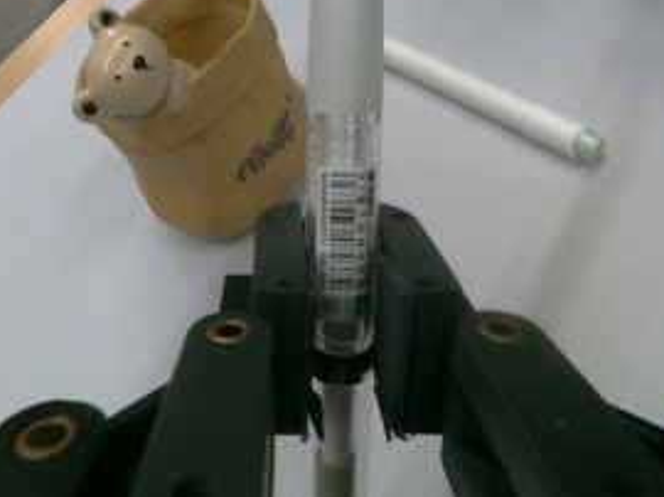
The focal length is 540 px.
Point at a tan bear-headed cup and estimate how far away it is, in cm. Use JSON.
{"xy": [215, 143], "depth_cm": 19.4}
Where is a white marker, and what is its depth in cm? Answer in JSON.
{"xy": [537, 124], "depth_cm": 20.2}
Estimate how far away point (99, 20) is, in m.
0.162
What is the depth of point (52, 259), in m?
0.268
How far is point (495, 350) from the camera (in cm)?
6.6
